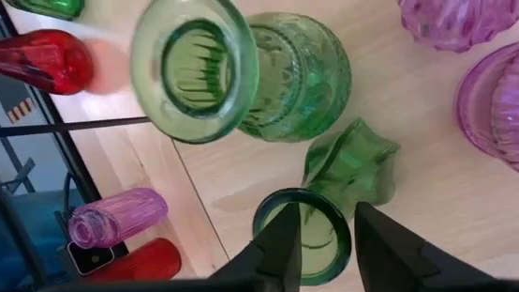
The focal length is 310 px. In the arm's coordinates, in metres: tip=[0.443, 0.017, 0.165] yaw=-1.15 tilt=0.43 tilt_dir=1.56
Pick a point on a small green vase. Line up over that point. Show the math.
Small green vase: at (317, 253)
Spot straight below the gripper: (321, 219)
Error right in the picture: about -0.001 m
Error up in the picture: about -0.013 m
Picture right, in the arm's axes = (cos(yaw), sin(yaw)) = (cos(-1.15), sin(-1.15)) = (0.408, -0.913)
Picture up, in the arm's axes = (-sin(yaw), cos(yaw)) = (0.913, 0.408)
Move = error right * picture right + error up * picture up = -0.001 * (0.408, -0.913) + (-0.013) * (0.913, 0.408) = (-0.012, -0.004) m
Goal = tip + move = (0.443, 0.017) + (-0.012, -0.004) = (0.431, 0.013) m
Distance to move = sqrt((-0.012)^2 + (-0.004)^2) = 0.013 m
Lined up already (within 0.02 m)? 0.013 < 0.02, so yes
